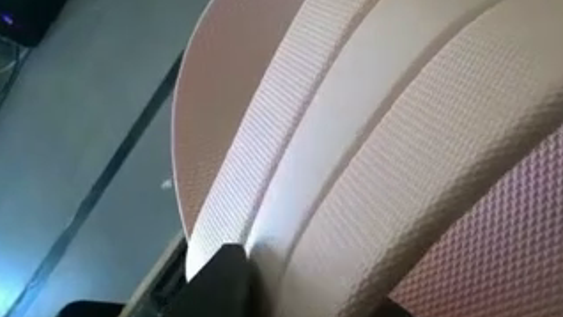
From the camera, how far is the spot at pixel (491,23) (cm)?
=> Estimated at 7.6 cm.
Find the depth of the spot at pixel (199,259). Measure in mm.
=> That's 107 mm.
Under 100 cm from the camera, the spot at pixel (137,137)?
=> no
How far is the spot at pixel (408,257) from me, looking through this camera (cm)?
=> Depth: 7.0 cm.
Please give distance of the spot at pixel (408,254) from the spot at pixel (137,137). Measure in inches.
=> I get 84.1 in.
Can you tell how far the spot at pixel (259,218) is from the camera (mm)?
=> 93 mm, roughly.
